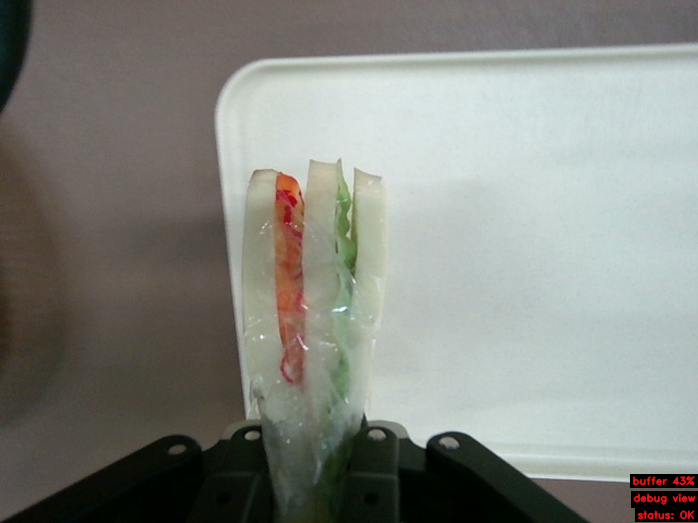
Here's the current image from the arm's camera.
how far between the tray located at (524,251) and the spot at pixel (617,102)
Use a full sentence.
Going straight from the tray located at (524,251) to the spot at pixel (617,102) covers 9.4 centimetres.
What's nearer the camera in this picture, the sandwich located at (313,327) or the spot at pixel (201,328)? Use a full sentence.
Of the spot at pixel (201,328) and the sandwich located at (313,327), the one nearer the lens is the sandwich located at (313,327).
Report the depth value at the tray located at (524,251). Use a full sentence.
The tray located at (524,251) appears at a camera distance of 25.7 centimetres.
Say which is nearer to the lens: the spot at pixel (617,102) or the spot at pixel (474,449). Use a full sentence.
Out of the spot at pixel (617,102) and the spot at pixel (474,449), closest to the camera is the spot at pixel (474,449).
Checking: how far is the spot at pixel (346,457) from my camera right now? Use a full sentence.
Along the camera's viewing axis, the spot at pixel (346,457) is 11.1 centimetres out.
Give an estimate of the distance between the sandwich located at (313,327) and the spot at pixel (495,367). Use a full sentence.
Going straight from the sandwich located at (313,327) to the spot at pixel (495,367) covers 19.8 centimetres.
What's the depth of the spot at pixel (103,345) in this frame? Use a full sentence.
The camera sees the spot at pixel (103,345) at a depth of 30.5 centimetres.
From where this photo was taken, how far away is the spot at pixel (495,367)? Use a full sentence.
The spot at pixel (495,367) has a depth from the camera of 28.0 centimetres.
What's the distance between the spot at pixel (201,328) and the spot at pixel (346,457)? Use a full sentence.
As the crow flies, the spot at pixel (201,328) to the spot at pixel (346,457) is 21.1 centimetres.
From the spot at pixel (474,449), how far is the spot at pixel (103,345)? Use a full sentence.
A straight line from the spot at pixel (474,449) to the spot at pixel (103,345) would be 29.0 centimetres long.
